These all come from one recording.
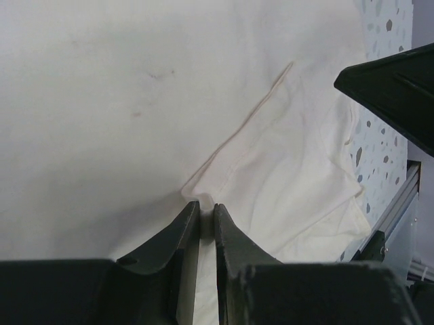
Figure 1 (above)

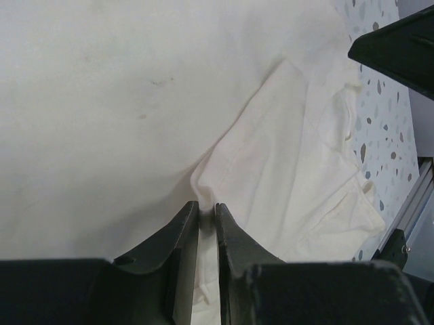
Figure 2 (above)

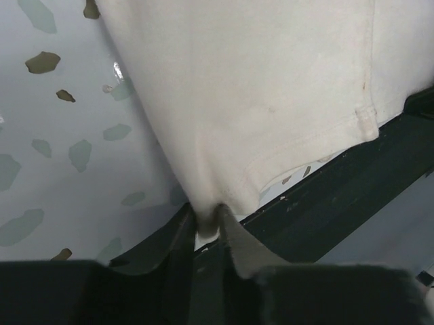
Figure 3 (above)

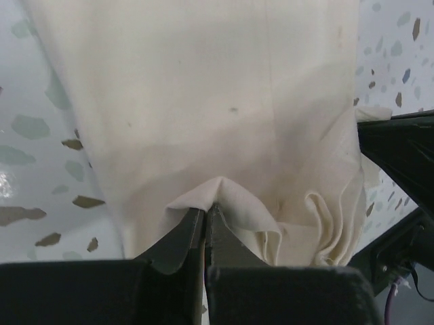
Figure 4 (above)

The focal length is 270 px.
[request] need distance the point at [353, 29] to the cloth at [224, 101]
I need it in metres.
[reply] 0.139 m
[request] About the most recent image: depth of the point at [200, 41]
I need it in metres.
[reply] 0.163 m
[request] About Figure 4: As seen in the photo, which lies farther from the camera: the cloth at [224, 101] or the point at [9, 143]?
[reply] the cloth at [224, 101]
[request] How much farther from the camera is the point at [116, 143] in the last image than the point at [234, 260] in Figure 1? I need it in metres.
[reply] 0.083 m
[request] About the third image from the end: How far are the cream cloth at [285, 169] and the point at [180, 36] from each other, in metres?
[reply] 0.146 m
